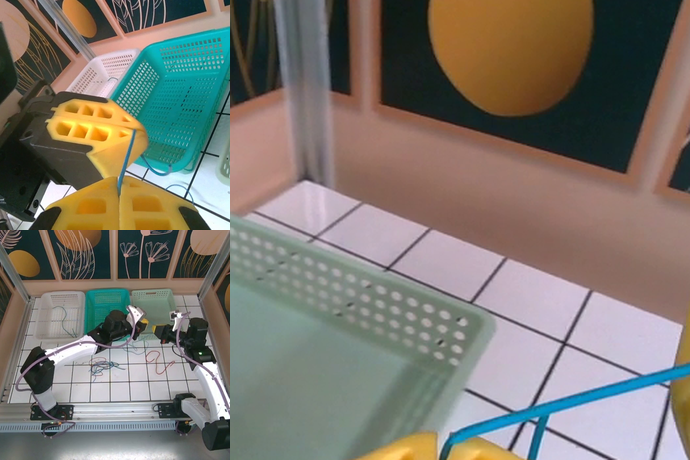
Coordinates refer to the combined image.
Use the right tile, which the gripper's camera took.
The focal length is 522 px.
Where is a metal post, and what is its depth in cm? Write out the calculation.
Pixel: (305, 72)
Endpoints: (282, 71), (329, 69)
Span in the image = √((329 − 282)² + (71 − 69)²) = 47 px
True span ≈ 5.8 cm
Distance = focal length × true span ÷ span in the image = 522 × 5.8 ÷ 47 = 64.4 cm
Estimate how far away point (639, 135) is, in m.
0.511
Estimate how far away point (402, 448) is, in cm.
8.5
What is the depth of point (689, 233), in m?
0.534
